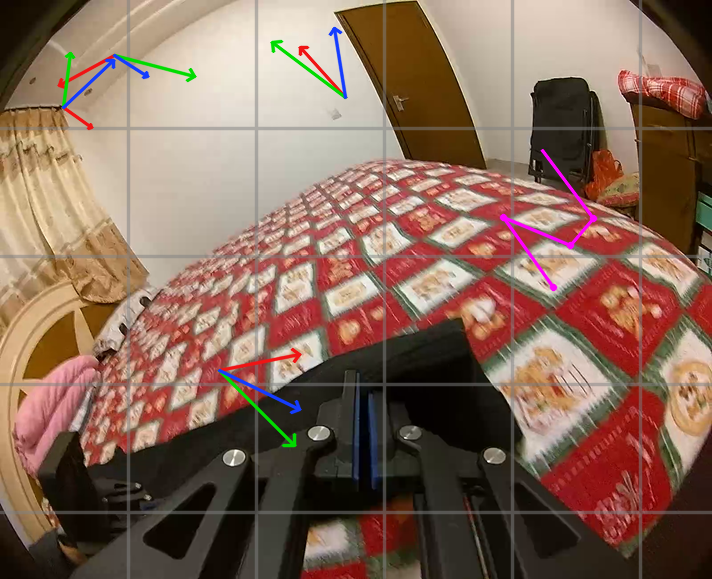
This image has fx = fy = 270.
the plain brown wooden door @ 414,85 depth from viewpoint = 6.2 ft
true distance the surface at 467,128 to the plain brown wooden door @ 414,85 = 2.4 ft
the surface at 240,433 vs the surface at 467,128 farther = The surface at 467,128
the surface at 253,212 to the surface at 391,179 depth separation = 4.4 ft
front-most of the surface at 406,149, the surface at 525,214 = The surface at 525,214
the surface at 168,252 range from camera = 6.8 ft
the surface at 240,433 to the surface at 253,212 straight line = 7.5 ft
